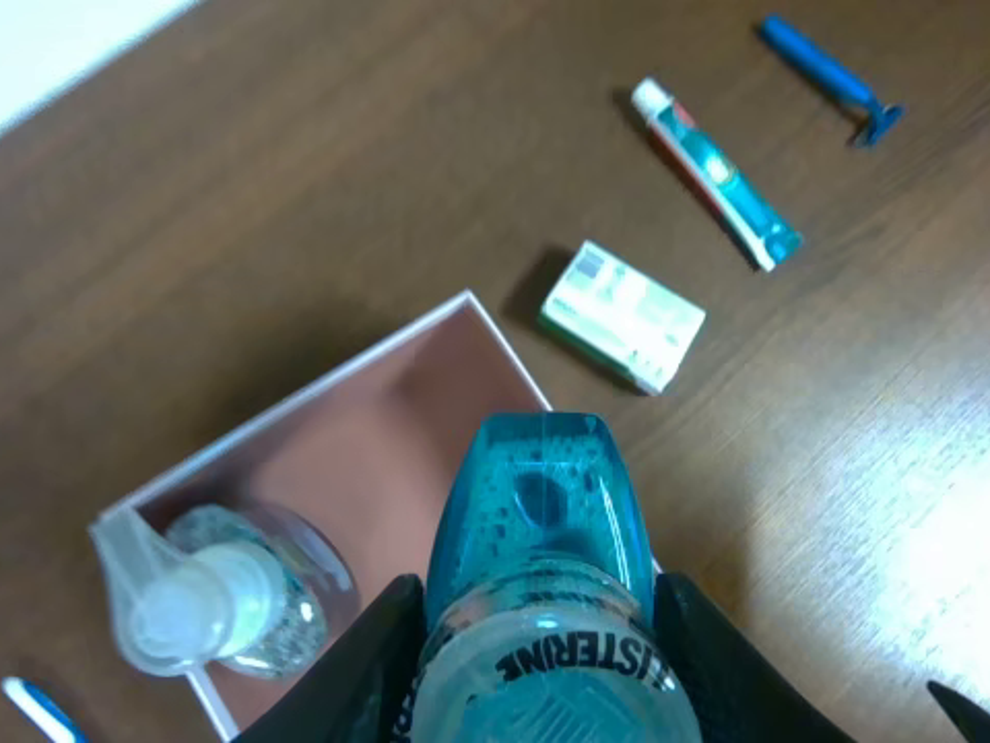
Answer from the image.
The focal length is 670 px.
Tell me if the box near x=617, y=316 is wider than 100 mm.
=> No
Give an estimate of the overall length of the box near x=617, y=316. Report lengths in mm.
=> 84
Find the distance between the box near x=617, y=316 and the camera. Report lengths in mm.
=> 394
